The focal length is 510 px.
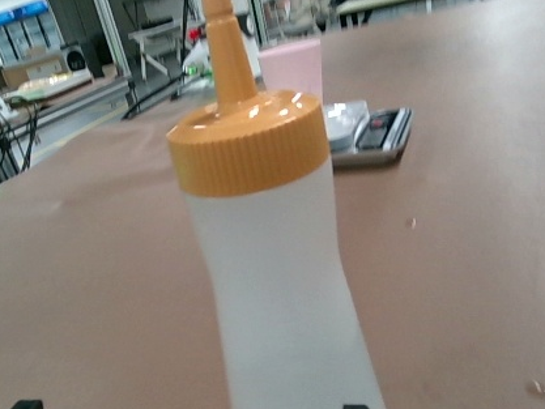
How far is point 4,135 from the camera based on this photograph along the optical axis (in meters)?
1.502

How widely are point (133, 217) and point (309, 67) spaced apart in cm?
26.0

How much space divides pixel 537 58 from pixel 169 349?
751mm

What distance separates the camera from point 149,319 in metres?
0.353

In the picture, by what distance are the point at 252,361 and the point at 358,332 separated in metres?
0.043

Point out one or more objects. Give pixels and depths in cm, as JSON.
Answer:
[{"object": "bottle", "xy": [281, 333], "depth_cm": 17.2}]

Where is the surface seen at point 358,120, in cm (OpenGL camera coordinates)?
(9.8, 9.6, -59.7)

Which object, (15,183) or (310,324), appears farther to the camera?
(15,183)

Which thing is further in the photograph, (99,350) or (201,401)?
(99,350)

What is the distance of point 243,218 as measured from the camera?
0.156 metres

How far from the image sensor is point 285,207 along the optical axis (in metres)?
0.155

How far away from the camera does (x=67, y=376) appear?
31.0 centimetres

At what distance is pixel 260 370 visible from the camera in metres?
0.180

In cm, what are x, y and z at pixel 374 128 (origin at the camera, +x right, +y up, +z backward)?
(11.4, 8.5, -58.7)

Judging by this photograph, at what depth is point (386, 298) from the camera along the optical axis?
1.065ft

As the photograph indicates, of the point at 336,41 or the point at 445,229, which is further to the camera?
the point at 336,41

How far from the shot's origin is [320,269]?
17.0 centimetres
